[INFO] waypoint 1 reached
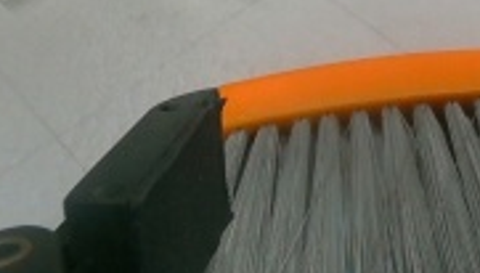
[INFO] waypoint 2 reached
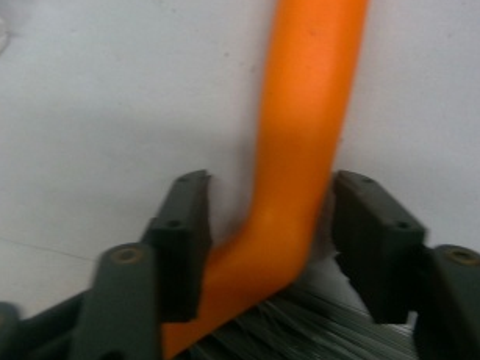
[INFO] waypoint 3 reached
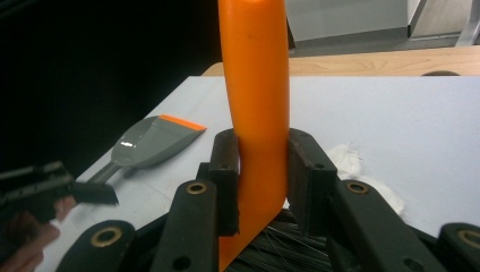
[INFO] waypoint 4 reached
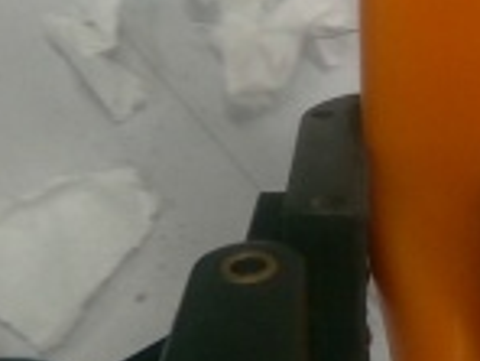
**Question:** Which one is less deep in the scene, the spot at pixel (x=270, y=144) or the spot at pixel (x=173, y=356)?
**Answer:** The spot at pixel (x=173, y=356)

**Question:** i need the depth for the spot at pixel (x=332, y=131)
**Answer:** 9.6 centimeters

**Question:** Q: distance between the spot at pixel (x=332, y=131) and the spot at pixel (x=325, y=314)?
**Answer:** 2.7 centimeters

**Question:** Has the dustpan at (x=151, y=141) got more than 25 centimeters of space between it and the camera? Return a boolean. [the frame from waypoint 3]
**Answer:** True

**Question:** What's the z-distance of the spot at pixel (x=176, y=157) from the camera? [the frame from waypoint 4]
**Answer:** 23.6 centimeters

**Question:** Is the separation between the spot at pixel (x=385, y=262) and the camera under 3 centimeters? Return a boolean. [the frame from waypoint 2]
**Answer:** False

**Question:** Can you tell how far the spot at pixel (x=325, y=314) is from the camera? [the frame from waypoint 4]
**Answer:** 7.9 centimeters

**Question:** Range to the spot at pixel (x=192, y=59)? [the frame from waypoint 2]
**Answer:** 10.3 centimeters

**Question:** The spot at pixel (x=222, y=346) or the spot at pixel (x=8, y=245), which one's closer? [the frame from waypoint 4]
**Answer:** The spot at pixel (x=222, y=346)

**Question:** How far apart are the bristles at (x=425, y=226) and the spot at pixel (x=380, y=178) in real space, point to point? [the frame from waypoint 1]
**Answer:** 1.8 centimeters

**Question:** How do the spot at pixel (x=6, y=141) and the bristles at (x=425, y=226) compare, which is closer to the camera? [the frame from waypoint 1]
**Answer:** The bristles at (x=425, y=226)

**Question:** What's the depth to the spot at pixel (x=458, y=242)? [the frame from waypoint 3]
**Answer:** 5.4 centimeters

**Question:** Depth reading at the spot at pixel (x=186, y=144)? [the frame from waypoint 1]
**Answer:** 8.5 centimeters

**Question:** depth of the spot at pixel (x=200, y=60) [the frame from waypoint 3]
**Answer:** 118.9 centimeters

